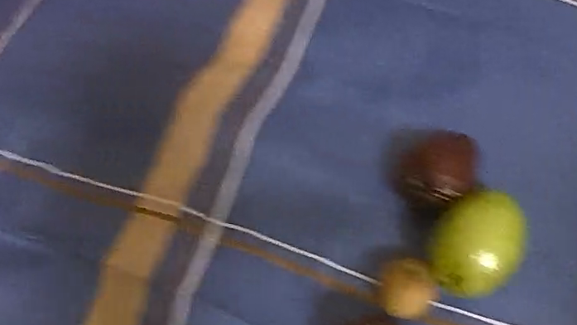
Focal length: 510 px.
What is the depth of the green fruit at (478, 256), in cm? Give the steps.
Real size ~ 4.3 cm
Opposite edges: (478, 191), (478, 296)
Size in pixels = 296 - 191 = 105 px
Distance from the camera = focal length * real size / size in pixels = 510 * 4.3 / 105 = 20.9 cm
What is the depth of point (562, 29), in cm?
29.0
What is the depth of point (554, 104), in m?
0.263
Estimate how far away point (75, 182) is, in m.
0.245
